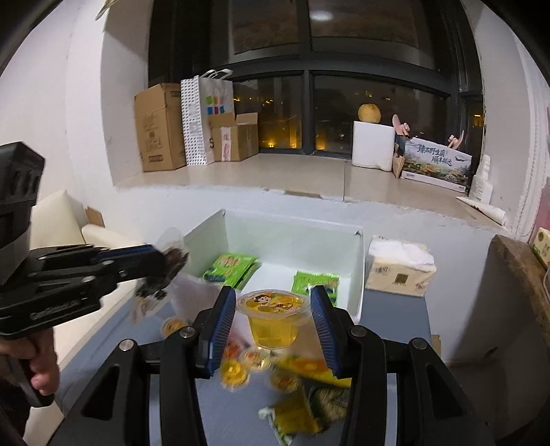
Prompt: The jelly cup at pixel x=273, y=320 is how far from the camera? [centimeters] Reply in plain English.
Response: The z-distance from the camera to the jelly cup at pixel x=273, y=320 is 10.7 centimeters.

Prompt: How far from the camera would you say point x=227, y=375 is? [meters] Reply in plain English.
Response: From where the picture was taken, point x=227, y=375 is about 0.235 meters away.

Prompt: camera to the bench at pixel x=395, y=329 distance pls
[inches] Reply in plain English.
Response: The distance from the camera to the bench at pixel x=395, y=329 is 11.4 inches.

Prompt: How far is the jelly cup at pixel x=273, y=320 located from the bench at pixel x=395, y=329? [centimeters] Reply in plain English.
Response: The Euclidean distance from the jelly cup at pixel x=273, y=320 to the bench at pixel x=395, y=329 measures 30.1 centimeters.

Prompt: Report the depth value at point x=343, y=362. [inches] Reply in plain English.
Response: The z-distance from the camera to point x=343, y=362 is 2.5 inches.

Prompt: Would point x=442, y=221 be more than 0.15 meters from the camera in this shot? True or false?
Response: true

